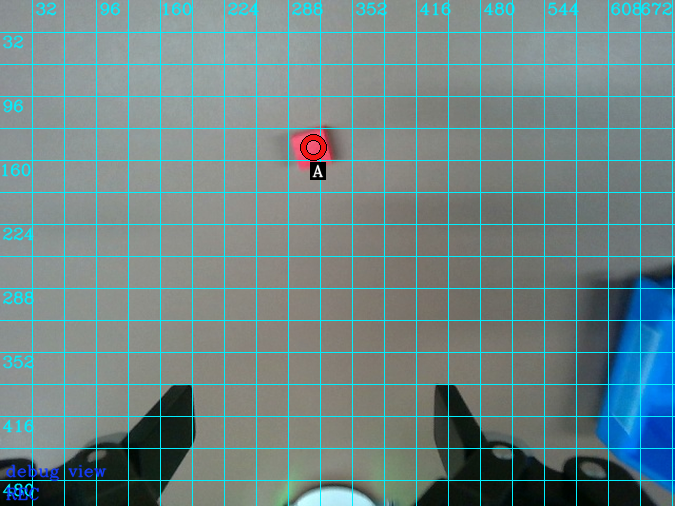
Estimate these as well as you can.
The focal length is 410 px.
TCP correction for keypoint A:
left: 1.8 cm; up: 15.2 cm
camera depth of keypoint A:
41.8 cm
